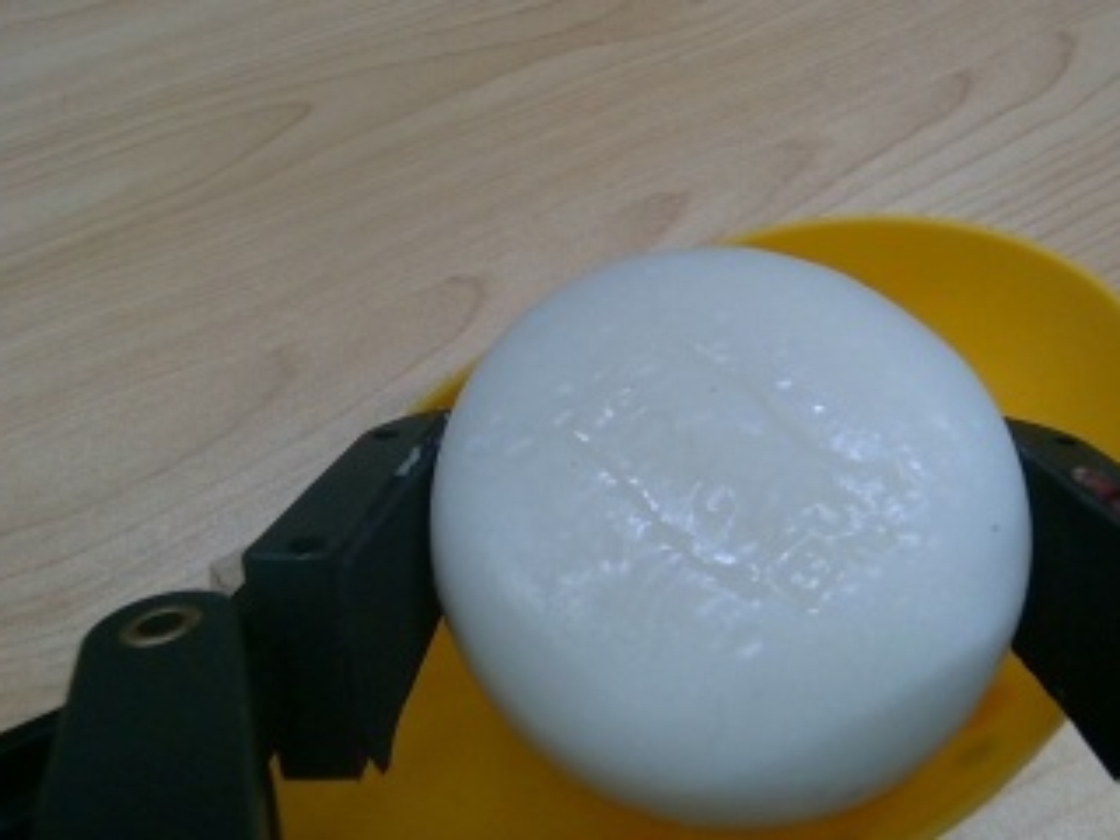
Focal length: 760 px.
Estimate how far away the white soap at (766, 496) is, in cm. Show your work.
Real size ≈ 5.9 cm
Endpoints: (526, 736), (930, 333)
Size in pixels = sqrt((930 - 526)^2 + (736 - 333)^2) = 571 px
Depth = focal length * real size / size in pixels = 760 * 5.9 / 571 = 7.9 cm
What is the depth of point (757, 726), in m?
0.065
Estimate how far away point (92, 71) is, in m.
0.180
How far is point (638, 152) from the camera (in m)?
0.178
